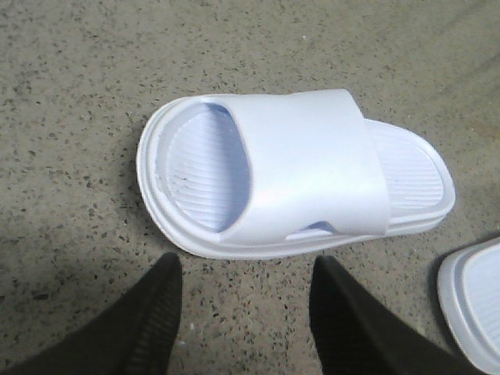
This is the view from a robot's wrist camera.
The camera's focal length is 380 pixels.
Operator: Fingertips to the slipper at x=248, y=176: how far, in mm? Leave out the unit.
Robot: 80
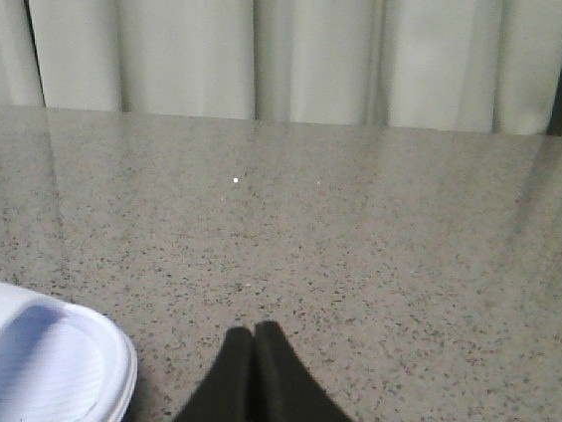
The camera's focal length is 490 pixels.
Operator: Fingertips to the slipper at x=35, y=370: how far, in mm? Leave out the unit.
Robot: 115
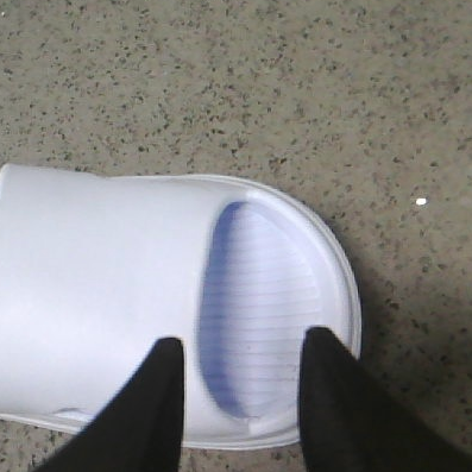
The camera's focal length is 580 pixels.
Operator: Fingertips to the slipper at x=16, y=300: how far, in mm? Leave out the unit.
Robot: 99
